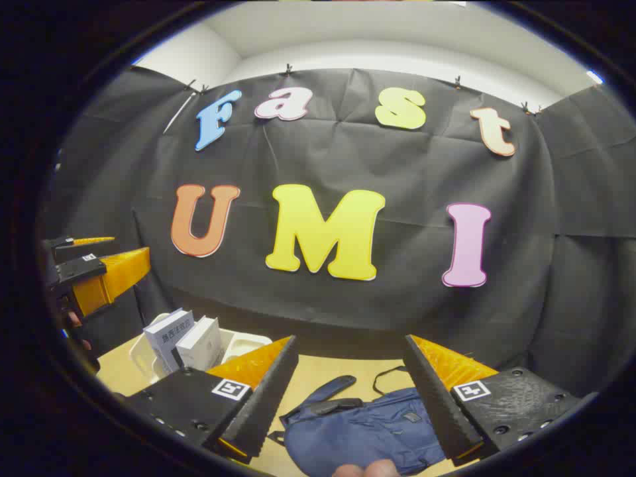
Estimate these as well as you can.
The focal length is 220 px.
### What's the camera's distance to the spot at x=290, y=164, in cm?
Looks like 69.7 centimetres.

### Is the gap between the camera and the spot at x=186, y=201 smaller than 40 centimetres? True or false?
false

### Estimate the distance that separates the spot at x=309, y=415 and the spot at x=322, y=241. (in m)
roughly 0.543 metres

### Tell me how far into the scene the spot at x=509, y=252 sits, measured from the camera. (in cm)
The spot at x=509, y=252 sits about 54.1 centimetres away.

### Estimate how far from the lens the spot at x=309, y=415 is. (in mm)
322 millimetres or so.

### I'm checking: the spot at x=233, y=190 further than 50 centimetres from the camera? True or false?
true

